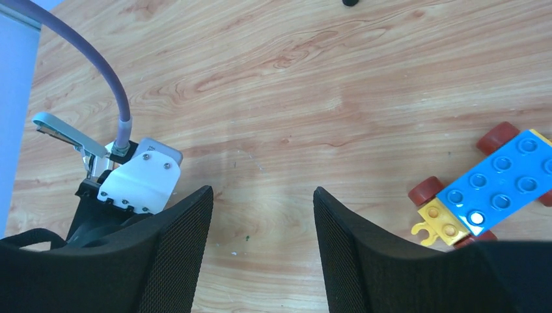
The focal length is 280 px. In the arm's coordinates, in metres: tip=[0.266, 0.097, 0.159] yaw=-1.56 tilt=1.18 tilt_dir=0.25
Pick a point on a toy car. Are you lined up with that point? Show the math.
Toy car: pixel (501, 176)
Spot straight below the gripper: (340, 207)
Gap right in the picture ≈ 0.117 m
Gap up in the picture ≈ 0.012 m
Picture right, in the arm's axes = (cos(yaw), sin(yaw)) = (cos(-1.56), sin(-1.56)) = (0.011, -1.000)
Picture up, in the arm's axes = (-sin(yaw), cos(yaw)) = (1.000, 0.011)
Move = gap right × picture right + gap up × picture up = 0.117 × (0.011, -1.000) + 0.012 × (1.000, 0.011) = (0.013, -0.117) m
Target = tip + move = (0.266, 0.097) + (0.013, -0.117) = (0.279, -0.020) m
Distance to move = √(0.013² + (-0.117)²) = 0.118 m
Lined up (within 0.02 m)? 0.118 ≥ 0.02, so no
